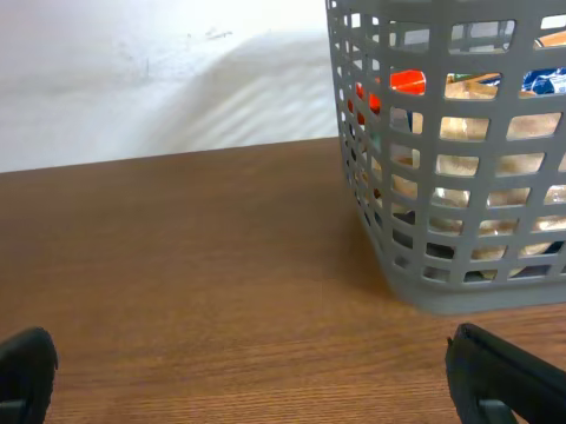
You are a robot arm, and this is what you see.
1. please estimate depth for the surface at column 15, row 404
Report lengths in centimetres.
7.1
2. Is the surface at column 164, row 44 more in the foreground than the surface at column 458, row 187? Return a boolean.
False
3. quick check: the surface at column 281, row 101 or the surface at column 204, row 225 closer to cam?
surface at column 204, row 225
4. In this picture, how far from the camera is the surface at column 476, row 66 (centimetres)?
17.7
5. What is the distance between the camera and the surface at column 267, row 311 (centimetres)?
32.4
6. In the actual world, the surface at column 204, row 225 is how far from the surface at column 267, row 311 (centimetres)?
15.3
